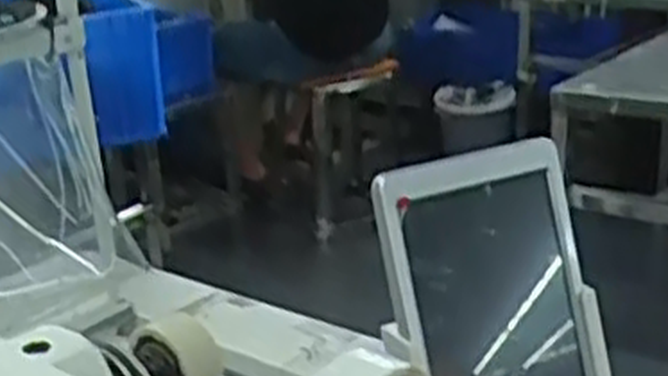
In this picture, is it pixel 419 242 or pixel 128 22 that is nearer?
pixel 419 242

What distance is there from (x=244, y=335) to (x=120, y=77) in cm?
76.6

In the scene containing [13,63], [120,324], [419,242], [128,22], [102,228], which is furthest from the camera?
[128,22]

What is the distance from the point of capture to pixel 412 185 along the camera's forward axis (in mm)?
732

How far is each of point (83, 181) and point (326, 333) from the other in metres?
0.283

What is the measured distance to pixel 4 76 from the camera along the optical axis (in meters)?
0.954

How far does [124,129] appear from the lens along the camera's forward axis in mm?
1778

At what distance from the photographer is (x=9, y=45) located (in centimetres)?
93.3

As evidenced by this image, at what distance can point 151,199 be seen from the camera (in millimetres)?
1997

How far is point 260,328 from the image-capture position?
106.4 centimetres

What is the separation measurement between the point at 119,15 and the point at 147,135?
9.04 inches

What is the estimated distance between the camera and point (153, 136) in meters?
1.780

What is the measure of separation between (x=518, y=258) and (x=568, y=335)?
0.217 ft

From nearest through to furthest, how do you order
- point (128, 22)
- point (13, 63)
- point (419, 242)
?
point (419, 242), point (13, 63), point (128, 22)

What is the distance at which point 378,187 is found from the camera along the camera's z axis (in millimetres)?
737

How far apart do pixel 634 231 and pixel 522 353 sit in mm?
1484

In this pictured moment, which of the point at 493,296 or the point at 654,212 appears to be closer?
the point at 493,296

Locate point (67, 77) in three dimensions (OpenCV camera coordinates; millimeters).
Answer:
(-255, -105, 1009)

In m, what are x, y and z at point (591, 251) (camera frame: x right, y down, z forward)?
(0.544, 0.136, 2.287)

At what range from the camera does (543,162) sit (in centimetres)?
77.9

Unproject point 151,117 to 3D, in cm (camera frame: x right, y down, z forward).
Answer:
(-30.0, -11.6, 173.8)

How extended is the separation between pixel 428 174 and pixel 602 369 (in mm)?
197
